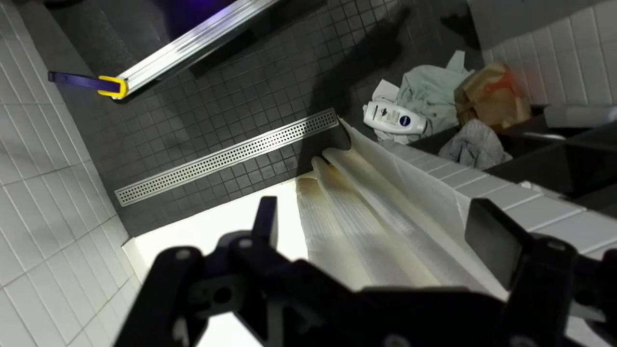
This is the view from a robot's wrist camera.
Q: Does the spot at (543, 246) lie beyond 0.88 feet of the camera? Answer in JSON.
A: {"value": false}
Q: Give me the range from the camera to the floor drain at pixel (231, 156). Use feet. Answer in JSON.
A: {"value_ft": 5.3}
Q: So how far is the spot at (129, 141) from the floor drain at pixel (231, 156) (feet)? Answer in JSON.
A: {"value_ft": 1.5}
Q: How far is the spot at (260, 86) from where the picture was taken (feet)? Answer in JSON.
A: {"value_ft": 5.1}
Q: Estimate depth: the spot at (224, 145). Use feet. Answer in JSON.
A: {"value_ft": 5.3}
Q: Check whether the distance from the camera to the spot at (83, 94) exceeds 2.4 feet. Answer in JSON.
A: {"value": true}
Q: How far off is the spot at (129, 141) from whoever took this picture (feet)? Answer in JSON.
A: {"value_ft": 5.2}
